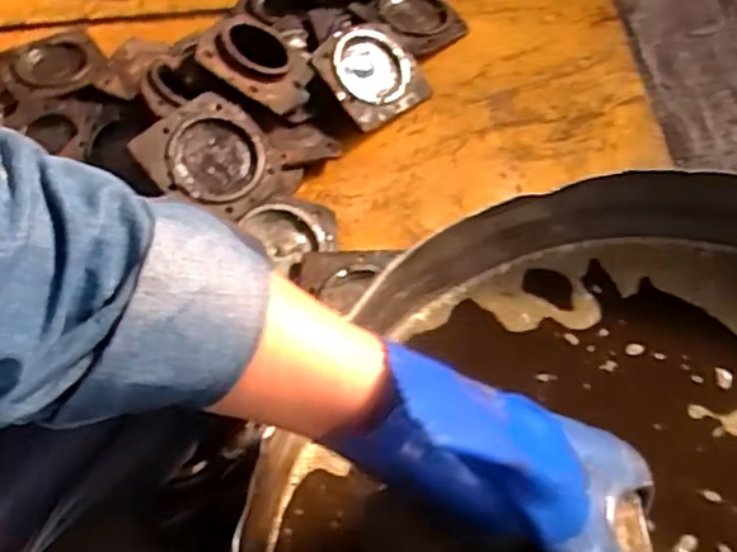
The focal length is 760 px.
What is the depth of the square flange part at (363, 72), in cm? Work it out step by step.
Endpoints: (340, 31), (400, 116)
Physical size ~ 15.8 cm
Size in pixels = sqrt((400 - 340)**2 + (116 - 31)**2) = 104 px
Depth = focal length * physical size / size in pixels = 760 * 15.8 / 104 = 115.5 cm
